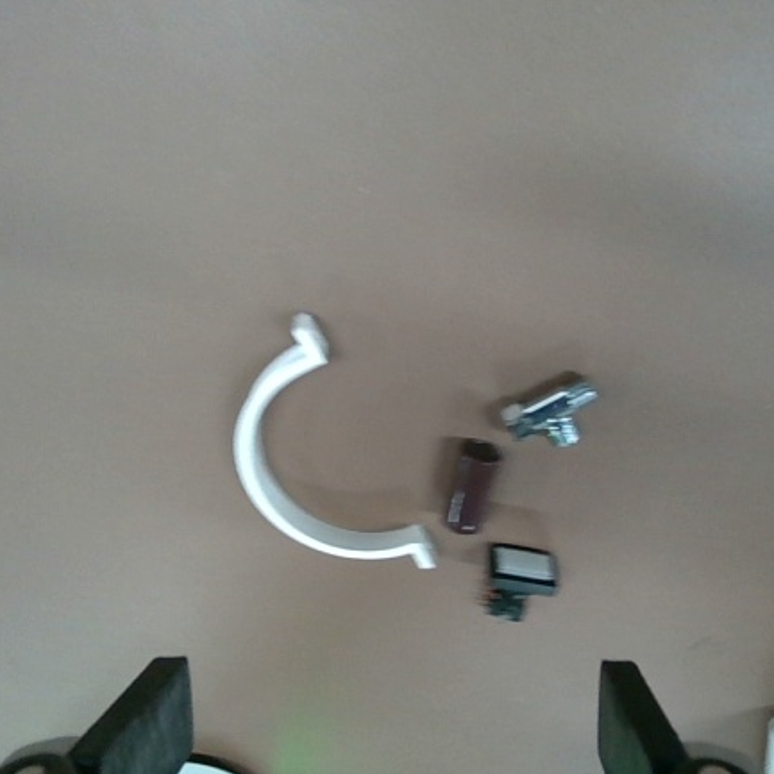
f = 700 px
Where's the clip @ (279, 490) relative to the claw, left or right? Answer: left
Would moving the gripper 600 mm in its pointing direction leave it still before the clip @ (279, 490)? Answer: no
